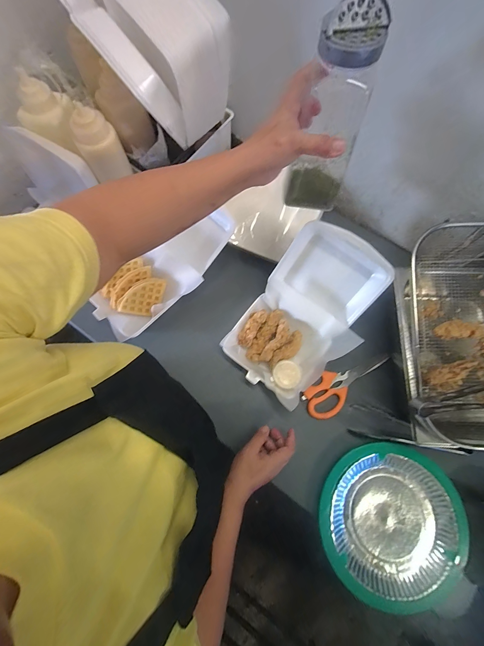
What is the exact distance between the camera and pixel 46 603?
0.148 metres

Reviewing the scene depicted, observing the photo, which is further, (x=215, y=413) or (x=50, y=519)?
(x=215, y=413)

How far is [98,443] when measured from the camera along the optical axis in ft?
0.693

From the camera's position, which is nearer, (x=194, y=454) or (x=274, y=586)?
(x=194, y=454)

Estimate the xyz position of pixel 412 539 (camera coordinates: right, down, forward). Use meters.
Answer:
(0.308, 0.390, 0.465)

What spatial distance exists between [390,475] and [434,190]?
21.57 inches

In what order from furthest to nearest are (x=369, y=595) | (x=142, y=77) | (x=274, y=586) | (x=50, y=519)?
(x=274, y=586) > (x=369, y=595) > (x=142, y=77) > (x=50, y=519)

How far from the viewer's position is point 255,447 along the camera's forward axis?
1.431 feet

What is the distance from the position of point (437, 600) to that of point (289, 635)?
2.915 ft

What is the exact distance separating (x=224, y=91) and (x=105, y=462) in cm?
63.5

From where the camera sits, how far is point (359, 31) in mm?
248

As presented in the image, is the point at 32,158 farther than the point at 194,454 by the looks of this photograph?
Yes

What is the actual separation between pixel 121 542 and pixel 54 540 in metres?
0.049

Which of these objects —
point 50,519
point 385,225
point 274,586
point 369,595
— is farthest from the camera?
point 274,586

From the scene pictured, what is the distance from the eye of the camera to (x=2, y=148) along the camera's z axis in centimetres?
61.1

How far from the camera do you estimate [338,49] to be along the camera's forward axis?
0.250 m

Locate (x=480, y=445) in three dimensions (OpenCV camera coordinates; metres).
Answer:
(0.378, 0.194, 0.408)

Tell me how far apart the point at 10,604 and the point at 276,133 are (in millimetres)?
445

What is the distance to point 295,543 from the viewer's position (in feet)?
3.608

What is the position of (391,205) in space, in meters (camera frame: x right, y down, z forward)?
(0.325, -0.256, 0.561)

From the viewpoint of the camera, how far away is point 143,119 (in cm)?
50.5

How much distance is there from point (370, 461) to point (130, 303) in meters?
0.563

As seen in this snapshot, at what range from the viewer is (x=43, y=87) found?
17.64 inches
